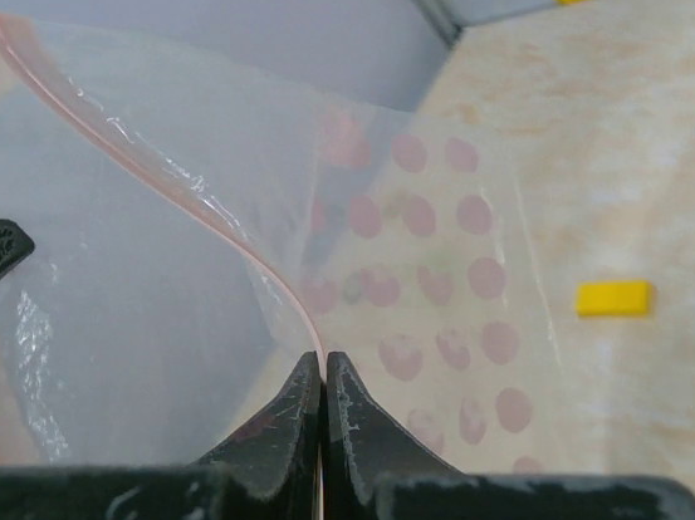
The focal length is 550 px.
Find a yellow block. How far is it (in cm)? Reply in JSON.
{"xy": [608, 298], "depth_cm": 39.8}
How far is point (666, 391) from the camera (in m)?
0.351
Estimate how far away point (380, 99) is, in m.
0.758
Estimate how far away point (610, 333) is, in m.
0.395
